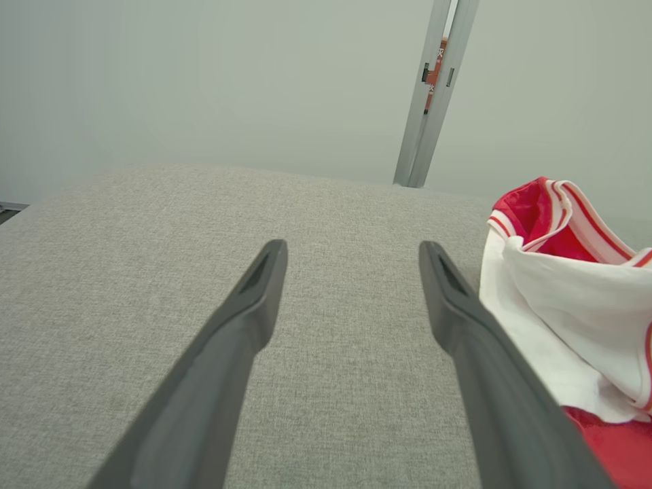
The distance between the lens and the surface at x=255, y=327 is 0.08 m.
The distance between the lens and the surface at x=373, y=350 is 0.22 m.
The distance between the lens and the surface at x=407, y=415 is 0.19 m.
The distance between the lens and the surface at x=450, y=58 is 0.62 m.
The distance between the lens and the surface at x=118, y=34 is 0.62 m.
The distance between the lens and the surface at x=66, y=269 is 0.26 m.
